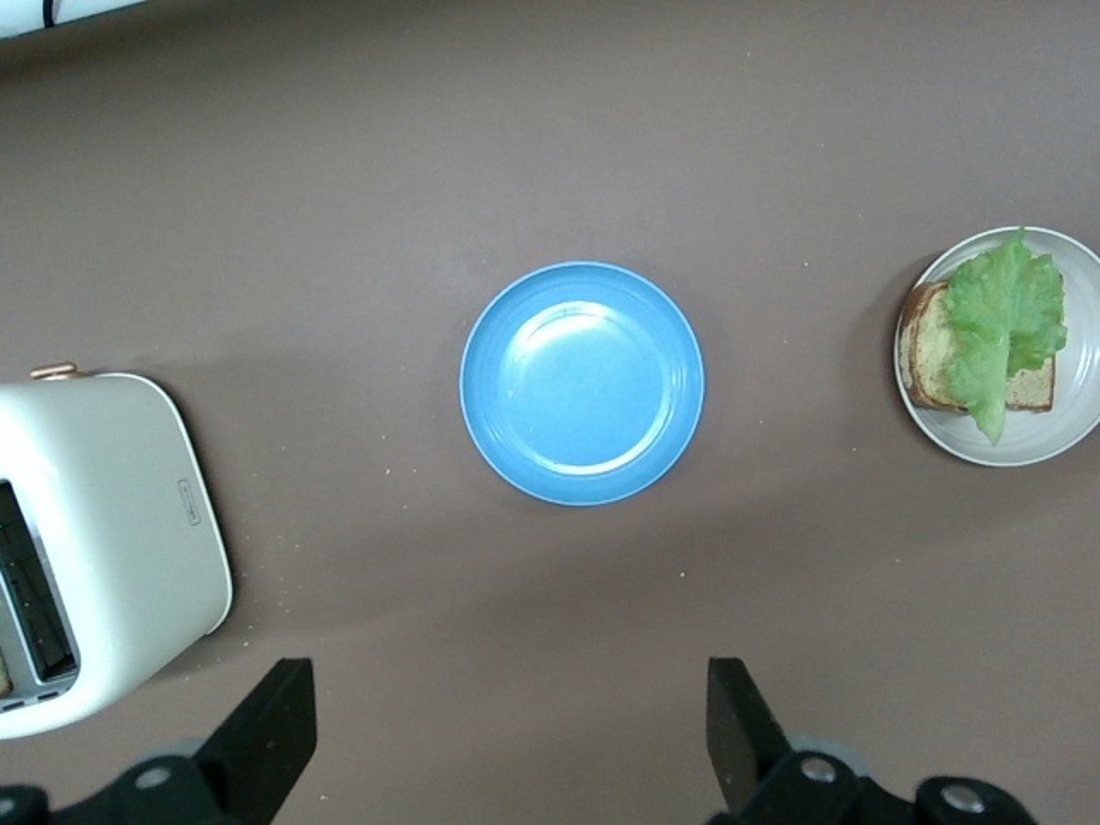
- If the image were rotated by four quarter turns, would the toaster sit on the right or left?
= left
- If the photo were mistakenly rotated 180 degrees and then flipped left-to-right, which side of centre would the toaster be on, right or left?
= left
